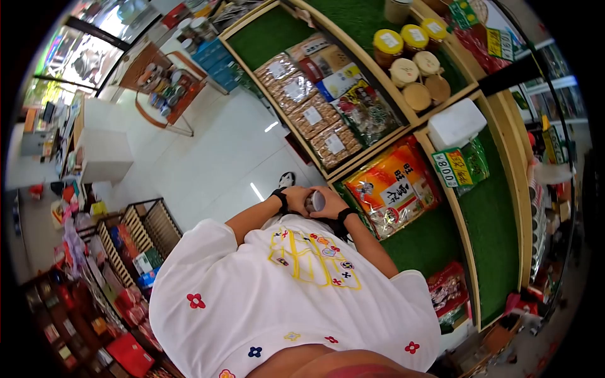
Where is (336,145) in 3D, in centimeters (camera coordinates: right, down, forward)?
(16.0, -24.8, 87.1)

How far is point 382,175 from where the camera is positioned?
804 mm

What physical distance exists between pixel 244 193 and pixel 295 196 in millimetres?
1168

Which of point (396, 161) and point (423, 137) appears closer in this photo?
point (423, 137)

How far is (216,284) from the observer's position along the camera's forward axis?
0.683 feet

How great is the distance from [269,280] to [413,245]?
43.80 inches

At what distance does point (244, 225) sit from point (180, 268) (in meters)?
0.271

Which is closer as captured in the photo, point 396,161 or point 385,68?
point 385,68

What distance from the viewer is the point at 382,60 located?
407 millimetres

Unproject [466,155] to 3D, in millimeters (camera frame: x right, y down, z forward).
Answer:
(520, -137, 439)

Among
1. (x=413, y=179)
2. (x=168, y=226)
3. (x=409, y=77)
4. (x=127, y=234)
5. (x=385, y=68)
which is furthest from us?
(x=168, y=226)

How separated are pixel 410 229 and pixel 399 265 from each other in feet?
1.133

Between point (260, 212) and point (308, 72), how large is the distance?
29.86 inches

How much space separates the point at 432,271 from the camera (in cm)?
96.4

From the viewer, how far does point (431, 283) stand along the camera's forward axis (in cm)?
87.9

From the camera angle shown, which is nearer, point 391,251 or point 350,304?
point 350,304

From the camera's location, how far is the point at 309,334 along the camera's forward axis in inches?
6.84

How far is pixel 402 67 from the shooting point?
0.349 m

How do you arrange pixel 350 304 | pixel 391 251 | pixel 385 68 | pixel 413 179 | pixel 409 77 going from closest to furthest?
1. pixel 350 304
2. pixel 409 77
3. pixel 385 68
4. pixel 413 179
5. pixel 391 251

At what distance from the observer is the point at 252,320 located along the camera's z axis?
17.9 cm

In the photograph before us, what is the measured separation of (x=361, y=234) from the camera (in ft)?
1.795

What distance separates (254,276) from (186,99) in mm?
1435

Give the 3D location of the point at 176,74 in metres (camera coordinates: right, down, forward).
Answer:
(-0.837, -0.826, 0.893)
